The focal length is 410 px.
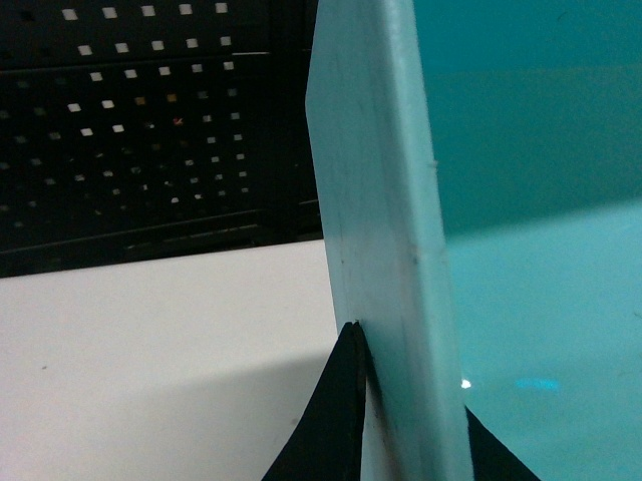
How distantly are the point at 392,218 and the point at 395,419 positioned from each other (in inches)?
1.60

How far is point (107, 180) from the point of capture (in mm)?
563

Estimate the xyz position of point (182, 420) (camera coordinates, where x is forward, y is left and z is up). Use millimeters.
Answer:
(277, 102, -117)

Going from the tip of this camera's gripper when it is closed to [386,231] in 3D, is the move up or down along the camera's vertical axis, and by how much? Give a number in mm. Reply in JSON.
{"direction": "up", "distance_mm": 26}

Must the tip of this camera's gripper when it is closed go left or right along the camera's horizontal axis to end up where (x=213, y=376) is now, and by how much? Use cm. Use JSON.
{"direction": "left", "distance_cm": 9.5}

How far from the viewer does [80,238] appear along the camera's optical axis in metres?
0.563

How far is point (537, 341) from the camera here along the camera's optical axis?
16.1 cm

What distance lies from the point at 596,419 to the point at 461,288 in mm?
79

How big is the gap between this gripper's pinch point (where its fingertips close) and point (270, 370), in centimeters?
21.9

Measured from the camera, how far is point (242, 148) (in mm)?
592

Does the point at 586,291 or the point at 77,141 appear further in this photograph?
the point at 77,141

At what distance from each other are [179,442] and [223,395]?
4.0 cm

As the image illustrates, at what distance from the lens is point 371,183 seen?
7.1cm

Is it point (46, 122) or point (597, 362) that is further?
point (46, 122)

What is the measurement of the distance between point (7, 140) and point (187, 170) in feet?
0.692

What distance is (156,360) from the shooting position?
308 mm

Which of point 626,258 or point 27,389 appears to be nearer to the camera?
point 626,258

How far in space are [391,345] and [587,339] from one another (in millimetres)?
134

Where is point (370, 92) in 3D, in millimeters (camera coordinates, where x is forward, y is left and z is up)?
(64, -6, 25)

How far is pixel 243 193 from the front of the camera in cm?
62.0

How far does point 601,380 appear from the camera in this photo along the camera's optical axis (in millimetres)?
166

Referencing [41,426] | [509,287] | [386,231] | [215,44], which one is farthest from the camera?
[215,44]

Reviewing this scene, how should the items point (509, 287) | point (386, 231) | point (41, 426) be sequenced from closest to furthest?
point (386, 231) → point (509, 287) → point (41, 426)

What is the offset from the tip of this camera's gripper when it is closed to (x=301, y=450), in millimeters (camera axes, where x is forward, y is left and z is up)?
(-38, 13, -8)

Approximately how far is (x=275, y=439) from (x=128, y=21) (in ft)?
1.513

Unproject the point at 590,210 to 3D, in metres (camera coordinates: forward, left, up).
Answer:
(0.173, -0.111, 0.017)

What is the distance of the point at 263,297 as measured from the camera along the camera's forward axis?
1.278 feet
